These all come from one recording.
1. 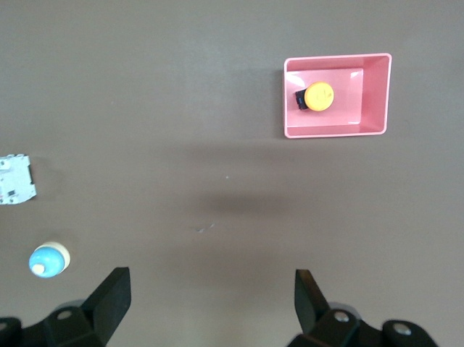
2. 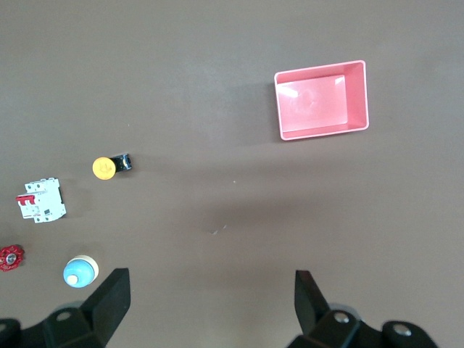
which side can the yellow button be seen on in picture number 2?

Left

